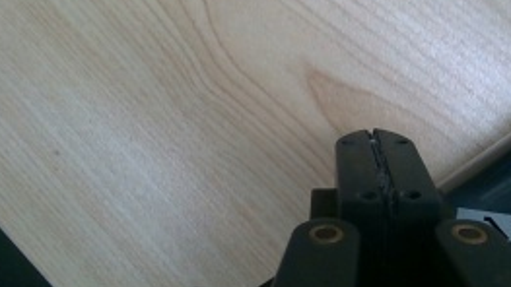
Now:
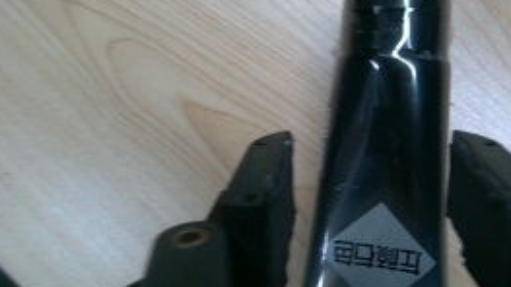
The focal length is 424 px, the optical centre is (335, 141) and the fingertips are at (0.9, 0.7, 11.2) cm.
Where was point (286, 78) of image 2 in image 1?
[461, 48]
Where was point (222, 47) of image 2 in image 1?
out of view
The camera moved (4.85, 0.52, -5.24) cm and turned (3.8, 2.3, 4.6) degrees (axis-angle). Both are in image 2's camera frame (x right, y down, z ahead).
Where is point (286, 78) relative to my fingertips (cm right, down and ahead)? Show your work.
Match in image 1: (461, 48)
Lens distortion: small
Corrected for the turn = (461, 48) rotated by (-3.8, -2.3, -4.6) degrees = (435, 69)
Parallax in x = 435 - 286 = 149 px
Pixels from centre = 435 - 335 = 100 px
Depth = (focal length * move right - pixels from centre * move ahead) / parallax = (424 * 4.85 - 100 * (-5.24)) / 149 = (2056.4 - (-524)) / 149 = 2580.4 / 149 = 17.3 cm
Right of the camera = (x - centre x) * depth / focal length = (286 - 335) * 17.3 / 424 = -2.0 cm
Down from the camera = (y - centre y) * depth / focal length = (78 - 141) * 17.3 / 424 = -2.6 cm
From the fingertips = (right, down, depth) - fingertips = (-2.0, -2.6, 17.3) - (0.9, 0.7, 11.2) = (-2.9, -3.3, 6.1) cm
Would the fingertips close on that exact spot? no
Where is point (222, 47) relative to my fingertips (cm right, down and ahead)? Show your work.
Match in image 1: out of view, so can't triangulate
Estimated depth ~ 17.5 cm
Right of the camera = (x - centre x) * depth / focal length = (222 - 335) * 17.5 / 424 = -4.7 cm
Down from the camera = (y - centre y) * depth / focal length = (47 - 141) * 17.5 / 424 = -3.9 cm
From the fingertips = (right, down, depth) - fingertips = (-4.7, -3.9, 17.5) - (0.9, 0.7, 11.2) = (-5.6, -4.6, 6.3) cm
Would the fingertips close on that exact spot? no
